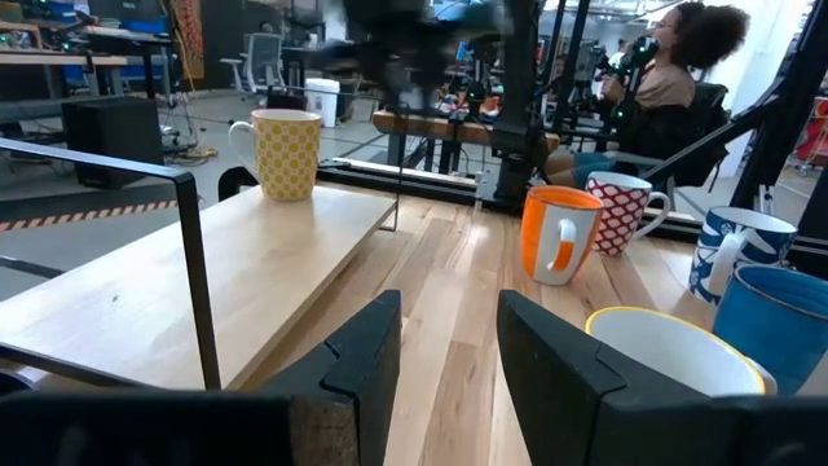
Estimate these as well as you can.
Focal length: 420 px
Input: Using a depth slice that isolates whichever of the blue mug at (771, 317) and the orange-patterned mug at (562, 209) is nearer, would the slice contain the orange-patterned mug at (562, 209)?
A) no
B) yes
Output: A) no
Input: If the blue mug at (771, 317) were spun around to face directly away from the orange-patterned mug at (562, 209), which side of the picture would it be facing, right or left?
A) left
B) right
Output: B) right
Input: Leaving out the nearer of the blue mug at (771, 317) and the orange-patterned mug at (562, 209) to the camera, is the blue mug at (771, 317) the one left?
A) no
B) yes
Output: A) no
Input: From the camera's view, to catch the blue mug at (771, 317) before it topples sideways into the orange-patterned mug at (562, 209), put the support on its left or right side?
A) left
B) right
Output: A) left
